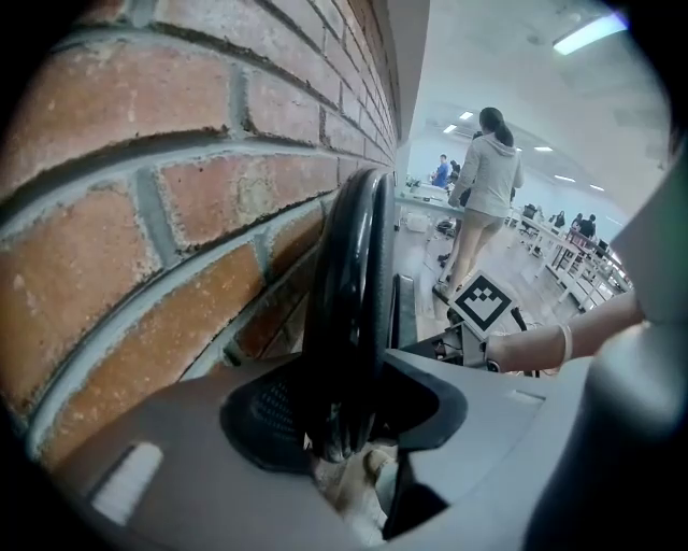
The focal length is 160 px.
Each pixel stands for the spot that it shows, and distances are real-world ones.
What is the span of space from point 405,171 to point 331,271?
8.887ft

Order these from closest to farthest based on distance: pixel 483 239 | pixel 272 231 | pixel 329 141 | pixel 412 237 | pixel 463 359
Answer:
pixel 272 231, pixel 463 359, pixel 329 141, pixel 483 239, pixel 412 237

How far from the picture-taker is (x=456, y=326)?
0.180 meters

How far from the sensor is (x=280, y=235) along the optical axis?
142 mm

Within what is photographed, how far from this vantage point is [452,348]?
0.578 ft

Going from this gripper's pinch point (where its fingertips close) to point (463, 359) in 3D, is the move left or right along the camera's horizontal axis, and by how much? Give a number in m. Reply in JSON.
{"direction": "right", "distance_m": 0.131}

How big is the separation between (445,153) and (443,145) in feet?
0.664

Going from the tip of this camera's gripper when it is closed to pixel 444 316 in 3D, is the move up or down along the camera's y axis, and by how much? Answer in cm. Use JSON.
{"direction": "down", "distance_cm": 31.3}

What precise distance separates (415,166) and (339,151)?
4513 millimetres

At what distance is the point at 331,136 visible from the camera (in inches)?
7.05

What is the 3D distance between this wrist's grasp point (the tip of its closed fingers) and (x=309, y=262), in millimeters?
138

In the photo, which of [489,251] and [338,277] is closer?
[338,277]

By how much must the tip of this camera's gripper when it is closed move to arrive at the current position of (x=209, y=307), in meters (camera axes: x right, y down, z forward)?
(-0.095, -0.032, -0.026)

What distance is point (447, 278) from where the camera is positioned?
159.8 cm

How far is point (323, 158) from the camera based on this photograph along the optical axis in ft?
0.581

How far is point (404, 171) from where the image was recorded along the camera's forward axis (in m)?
2.129

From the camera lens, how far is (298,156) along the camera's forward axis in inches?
5.19

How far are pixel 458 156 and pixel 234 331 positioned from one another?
16.525ft

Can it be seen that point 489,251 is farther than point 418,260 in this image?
Yes

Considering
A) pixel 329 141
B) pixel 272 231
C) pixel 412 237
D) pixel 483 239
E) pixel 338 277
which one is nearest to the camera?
pixel 338 277

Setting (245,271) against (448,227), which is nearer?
(245,271)

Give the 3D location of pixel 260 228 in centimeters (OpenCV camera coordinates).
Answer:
(-6.8, -3.6, 11.7)

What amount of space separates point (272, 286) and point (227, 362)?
77mm

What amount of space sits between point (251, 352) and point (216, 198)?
0.130 meters

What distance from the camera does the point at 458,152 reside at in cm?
299.2

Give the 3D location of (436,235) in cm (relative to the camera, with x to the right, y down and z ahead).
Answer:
(168.3, -72.7, 276.3)

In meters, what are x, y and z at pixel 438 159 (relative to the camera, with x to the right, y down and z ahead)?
(2.266, -2.843, 3.233)
